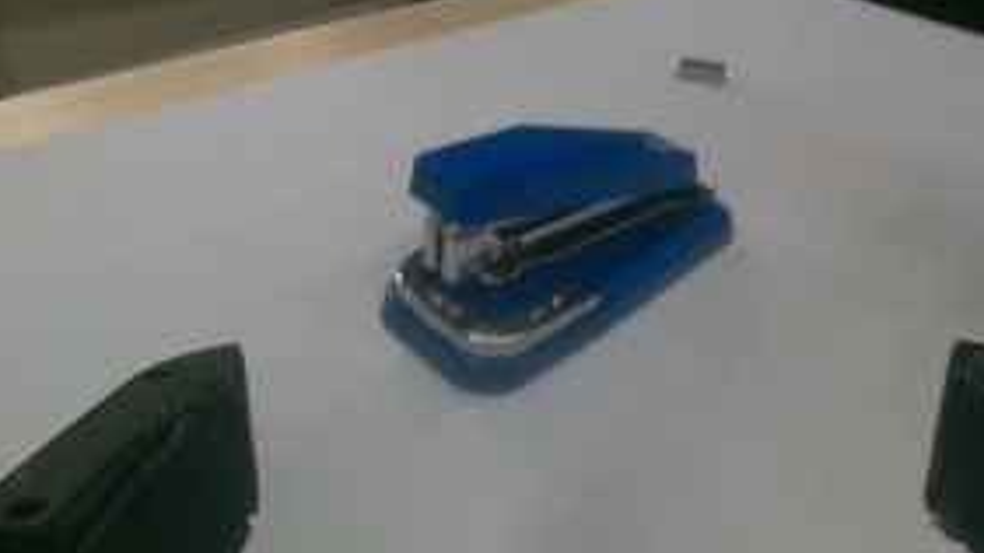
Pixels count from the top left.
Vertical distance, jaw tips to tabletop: 8.0 cm.
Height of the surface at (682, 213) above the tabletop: 1.5 cm.
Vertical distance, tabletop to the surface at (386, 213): 0.0 cm.
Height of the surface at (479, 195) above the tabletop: 5.6 cm.
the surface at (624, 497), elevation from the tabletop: 0.0 cm.
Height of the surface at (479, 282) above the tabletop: 2.3 cm.
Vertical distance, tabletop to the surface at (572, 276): 1.6 cm.
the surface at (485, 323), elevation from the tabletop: 1.6 cm.
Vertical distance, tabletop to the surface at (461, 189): 5.7 cm.
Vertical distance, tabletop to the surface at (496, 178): 5.7 cm.
